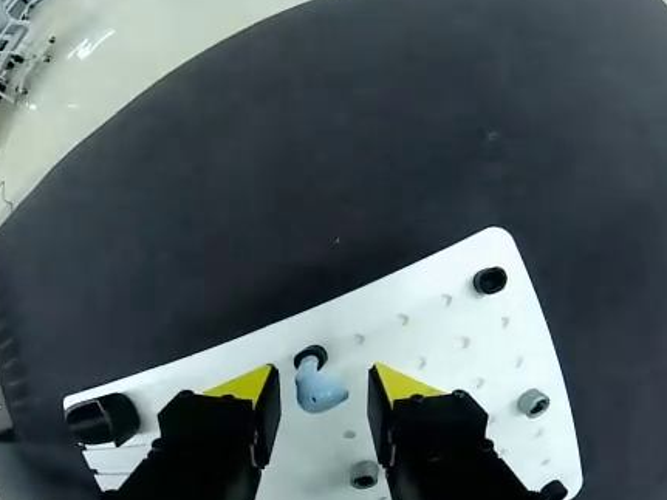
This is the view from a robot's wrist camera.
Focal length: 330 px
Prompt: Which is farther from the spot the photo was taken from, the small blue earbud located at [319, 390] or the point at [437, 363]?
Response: point at [437, 363]

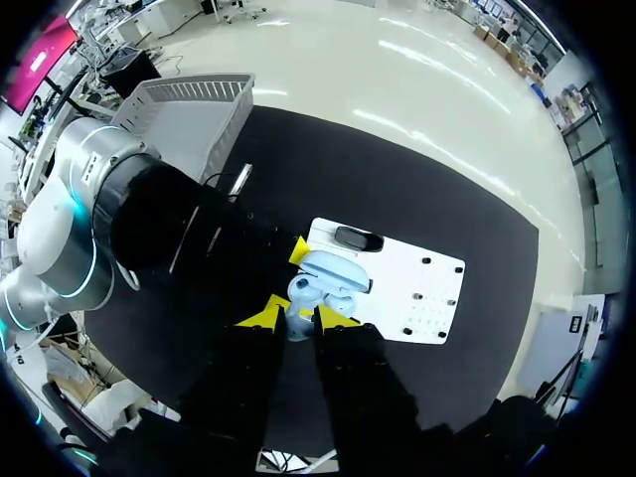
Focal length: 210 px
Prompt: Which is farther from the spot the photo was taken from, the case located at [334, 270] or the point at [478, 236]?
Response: point at [478, 236]

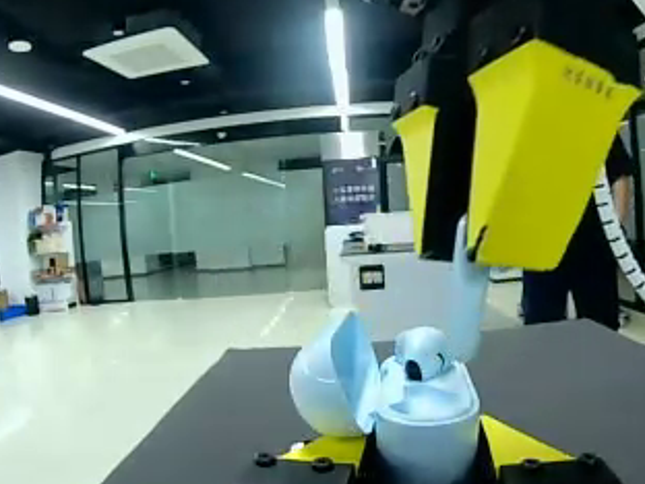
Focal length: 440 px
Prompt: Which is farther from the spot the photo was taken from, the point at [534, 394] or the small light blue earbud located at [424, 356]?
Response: point at [534, 394]

